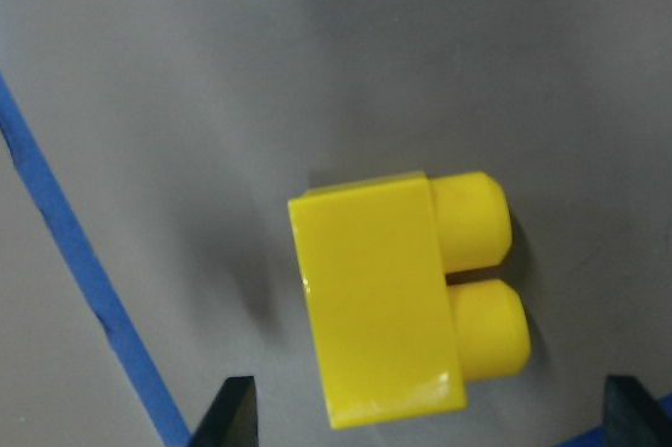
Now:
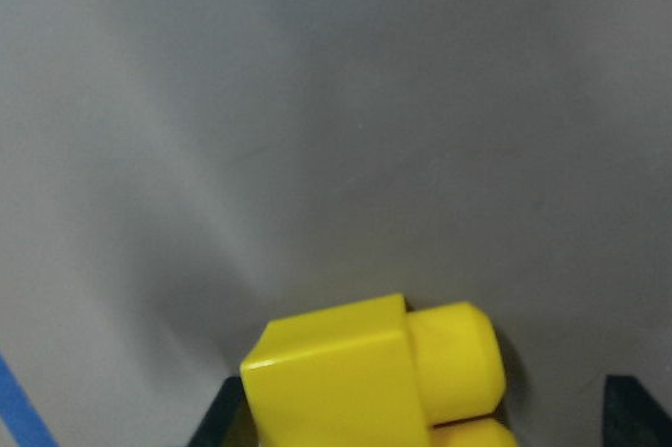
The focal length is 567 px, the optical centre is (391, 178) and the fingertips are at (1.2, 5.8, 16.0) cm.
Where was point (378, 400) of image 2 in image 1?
[403, 242]
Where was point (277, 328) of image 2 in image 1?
[316, 189]
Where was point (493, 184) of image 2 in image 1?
[509, 76]
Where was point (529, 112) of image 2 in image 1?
[544, 15]
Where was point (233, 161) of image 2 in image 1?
[263, 56]
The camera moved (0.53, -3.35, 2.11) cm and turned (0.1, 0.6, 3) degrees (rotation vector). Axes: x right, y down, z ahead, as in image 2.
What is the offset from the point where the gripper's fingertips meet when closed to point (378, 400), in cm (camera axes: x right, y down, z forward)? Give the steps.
Same point in image 1: (403, 242)
Lens distortion: small
With the camera's turn undone = (403, 242) rotated by (-0.1, -0.6, -3) degrees = (400, 242)
Parallax in y = 242 − 400 = -158 px
Pixels from centre = 242 − 178 = 64 px
Depth = (focal length × move down − pixels from centre × move ahead) / parallax = (567 × (-3.35) − 64 × 2.11) / (-158) = (-1899.45 − 135.04) / (-158) = -2034.49 / (-158) = 12.9 cm
Right of the camera = (x − centre x) × depth / focal length = (378 − 391) × 12.9 / 567 = -0.3 cm
Down from the camera = (y − centre y) × depth / focal length = (400 − 178) × 12.9 / 567 = 5.1 cm
Offset = (right, down, depth) − fingertips = (-0.3, 5.1, 12.9) − (1.2, 5.8, 16.0) = (-1.5, -0.7, -3.1) cm
Is that point where the fingertips would close? maybe
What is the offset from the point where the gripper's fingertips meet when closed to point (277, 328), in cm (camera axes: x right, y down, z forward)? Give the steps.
Same point in image 1: (316, 189)
Lens distortion: small
With the camera's turn undone = (316, 189) rotated by (-0.1, -0.6, -3) degrees = (311, 194)
Parallax in y = 194 − 328 = -134 px
Pixels from centre = 194 − 178 = 16 px
Depth = (focal length × move down − pixels from centre × move ahead) / parallax = (567 × (-3.35) − 16 × 2.11) / (-134) = (-1899.45 − 33.76) / (-134) = -1933.21 / (-134) = 14.4 cm
Right of the camera = (x − centre x) × depth / focal length = (277 − 391) × 14.4 / 567 = -2.9 cm
Down from the camera = (y − centre y) × depth / focal length = (328 − 178) × 14.4 / 567 = 3.8 cm
Offset = (right, down, depth) − fingertips = (-2.9, 3.8, 14.4) − (1.2, 5.8, 16.0) = (-4.1, -2.0, -1.6) cm
Is that point where the fingertips would close? no
